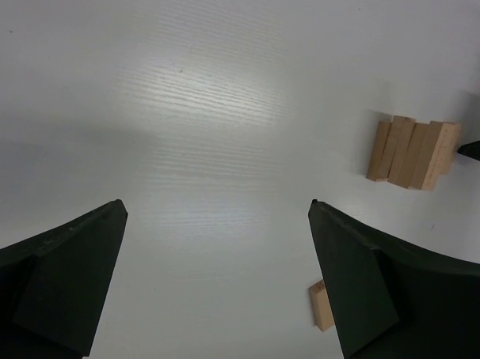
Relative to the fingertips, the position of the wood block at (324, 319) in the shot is lower.
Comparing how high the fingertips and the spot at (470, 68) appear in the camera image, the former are lower.
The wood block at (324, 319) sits 13.9 inches from the gripper's fingertips.
